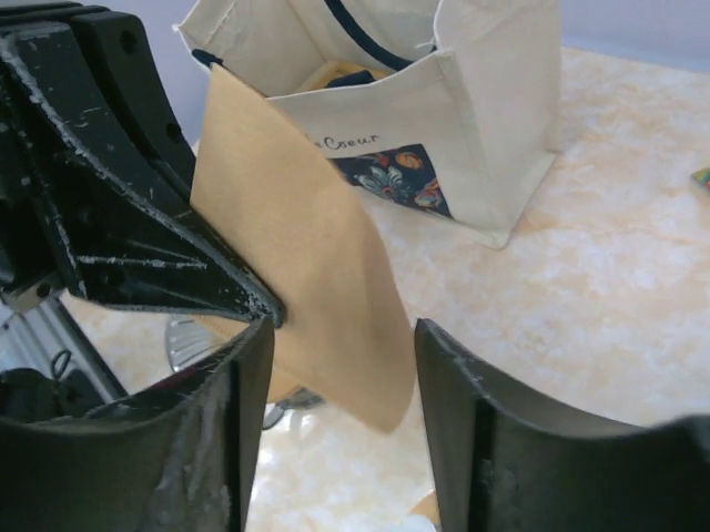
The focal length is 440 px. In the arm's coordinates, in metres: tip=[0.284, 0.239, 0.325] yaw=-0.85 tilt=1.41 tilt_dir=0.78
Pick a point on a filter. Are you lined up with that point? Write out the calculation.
Filter: pixel (300, 244)
Going straight down, the gripper lands at: (357, 342)
Gap right in the picture ≈ -0.010 m
Gap up in the picture ≈ 0.025 m
Picture right, in the arm's axes = (cos(yaw), sin(yaw)) = (cos(-0.85), sin(-0.85)) = (0.660, -0.751)
Picture up, in the arm's axes = (-sin(yaw), cos(yaw)) = (0.751, 0.660)
Move = gap right × picture right + gap up × picture up = -0.010 × (0.660, -0.751) + 0.025 × (0.751, 0.660) = (0.012, 0.024) m
New position = tip + move = (0.284, 0.239) + (0.012, 0.024) = (0.296, 0.263) m
Distance to move = √(0.012² + 0.024²) = 0.027 m
Lined up (within 0.02 m)? 0.027 ≥ 0.02, so no
